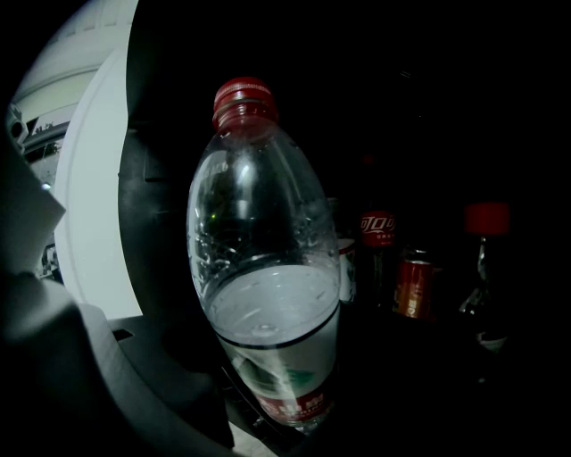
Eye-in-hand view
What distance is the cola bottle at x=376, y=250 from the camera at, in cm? Roughly 15.2 centimeters
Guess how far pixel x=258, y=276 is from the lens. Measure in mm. Roughly 70 millimeters
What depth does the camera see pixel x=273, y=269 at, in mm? Roughly 71 millimeters
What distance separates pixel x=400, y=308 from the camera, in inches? Roughly 4.4 inches
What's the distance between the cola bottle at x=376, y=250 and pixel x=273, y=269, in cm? Roughly 14.7 centimeters
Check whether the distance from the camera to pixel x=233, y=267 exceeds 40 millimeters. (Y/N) Y
